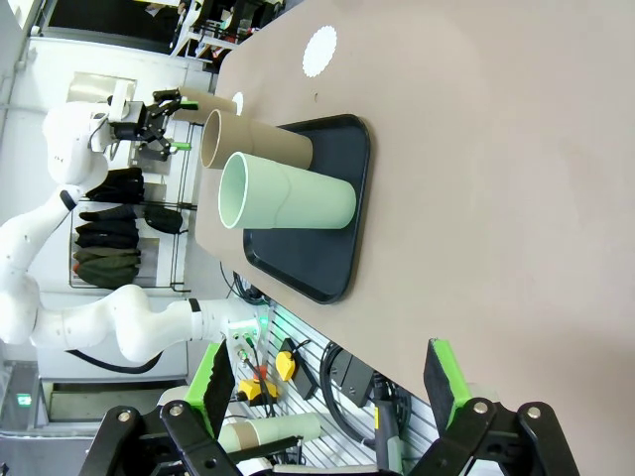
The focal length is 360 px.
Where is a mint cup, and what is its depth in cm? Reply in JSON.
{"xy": [265, 193], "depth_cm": 37.7}
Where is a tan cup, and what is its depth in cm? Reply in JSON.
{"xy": [228, 133], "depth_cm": 45.9}
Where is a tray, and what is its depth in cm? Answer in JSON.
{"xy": [310, 260], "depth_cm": 54.8}
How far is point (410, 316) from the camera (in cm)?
38.4
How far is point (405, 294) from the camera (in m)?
0.392
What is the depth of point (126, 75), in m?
3.411
